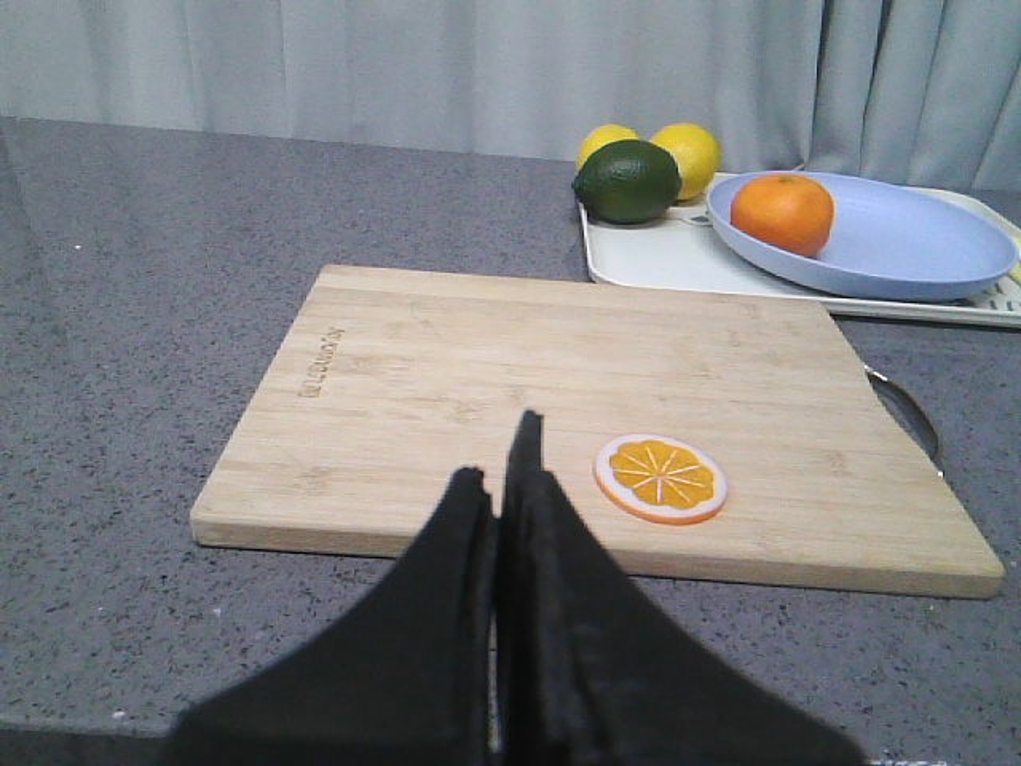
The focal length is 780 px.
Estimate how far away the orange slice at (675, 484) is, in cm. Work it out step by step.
Physical size ≈ 5.6 cm
Edges: (597, 458), (723, 500)
Size in pixels = √((723 − 597)² + (500 − 458)²) = 133 px
Depth = focal length × physical size ÷ size in pixels = 780 × 5.6 ÷ 133 = 32.8 cm
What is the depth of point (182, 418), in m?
0.39
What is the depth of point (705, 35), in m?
0.74
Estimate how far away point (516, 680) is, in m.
0.09
